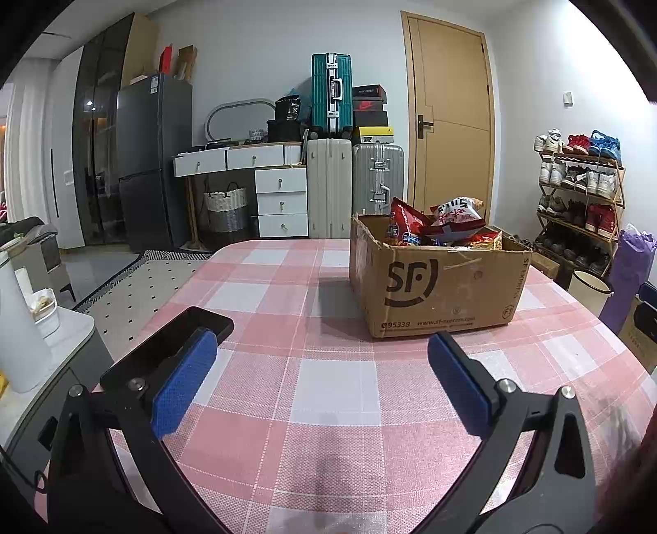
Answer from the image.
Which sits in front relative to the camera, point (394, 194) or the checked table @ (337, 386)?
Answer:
the checked table @ (337, 386)
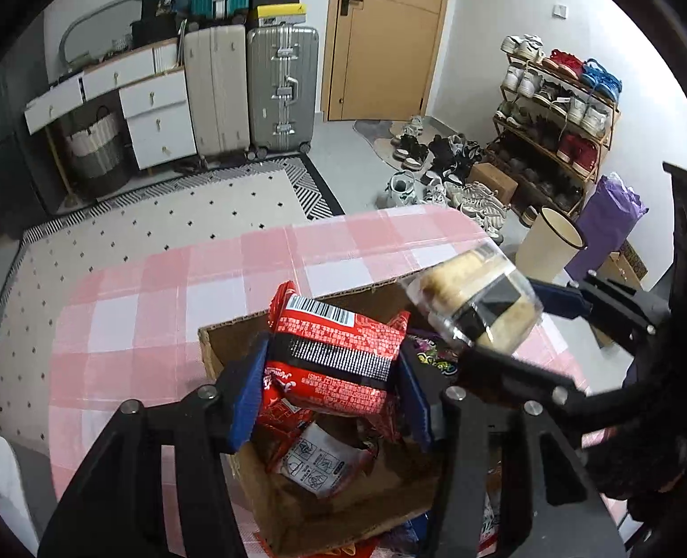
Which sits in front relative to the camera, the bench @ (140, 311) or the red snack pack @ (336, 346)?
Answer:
the red snack pack
